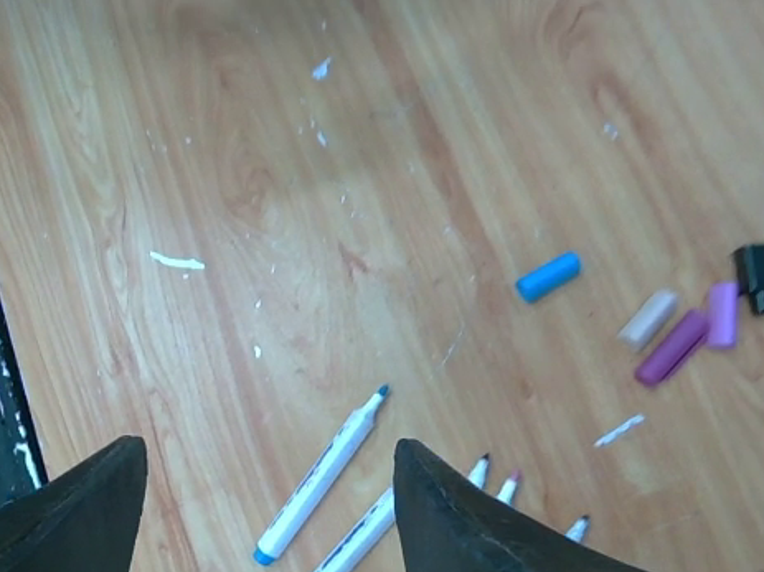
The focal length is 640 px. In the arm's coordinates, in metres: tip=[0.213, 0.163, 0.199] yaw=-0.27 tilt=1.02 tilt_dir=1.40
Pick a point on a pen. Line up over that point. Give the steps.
Pen: at (357, 426)
Where the gripper would land: (336, 462)
Error right in the picture: about 0.010 m
Error up in the picture: about 0.018 m
Picture right, in the arm's axes = (cos(yaw), sin(yaw)) = (cos(-0.27), sin(-0.27)) = (0.964, -0.267)
Picture up, in the arm's axes = (-sin(yaw), cos(yaw)) = (0.267, 0.964)
Move = error right * picture right + error up * picture up = 0.010 * (0.964, -0.267) + 0.018 * (0.267, 0.964) = (0.014, 0.015) m
New position = tip + move = (0.213, 0.163) + (0.014, 0.015) = (0.227, 0.178) m
Distance to move = sqrt(0.014^2 + 0.015^2) = 0.021 m
Lined up before moving (within 0.02 m)? 0.021 >= 0.02, so no
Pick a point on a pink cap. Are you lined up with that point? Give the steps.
Pink cap: at (723, 294)
Where the gripper would land: (336, 462)
Error right in the picture: about 0.186 m
Error up in the picture: about 0.081 m
Picture right, in the arm's axes = (cos(yaw), sin(yaw)) = (cos(-0.27), sin(-0.27)) = (0.964, -0.267)
Picture up, in the arm's axes = (-sin(yaw), cos(yaw)) = (0.267, 0.964)
Move = error right * picture right + error up * picture up = 0.186 * (0.964, -0.267) + 0.081 * (0.267, 0.964) = (0.201, 0.028) m
New position = tip + move = (0.213, 0.163) + (0.201, 0.028) = (0.414, 0.191) m
Distance to move = sqrt(0.201^2 + 0.028^2) = 0.203 m
Lined up (within 0.02 m)? 0.203 >= 0.02, so no
